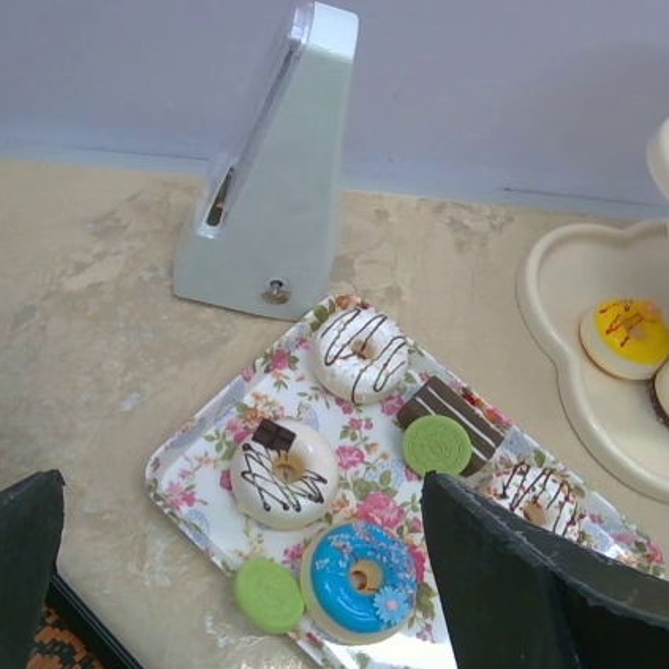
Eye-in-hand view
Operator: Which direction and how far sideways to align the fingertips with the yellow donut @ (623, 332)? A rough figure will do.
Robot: Right: 277 mm
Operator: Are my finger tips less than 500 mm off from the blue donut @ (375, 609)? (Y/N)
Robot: Y
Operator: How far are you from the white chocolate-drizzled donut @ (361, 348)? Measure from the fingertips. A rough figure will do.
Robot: 286 mm
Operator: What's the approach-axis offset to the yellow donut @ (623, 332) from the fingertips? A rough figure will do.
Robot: 258 mm
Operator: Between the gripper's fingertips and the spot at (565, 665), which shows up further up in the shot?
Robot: The gripper's fingertips
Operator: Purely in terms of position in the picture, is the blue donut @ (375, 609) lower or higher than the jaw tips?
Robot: Lower
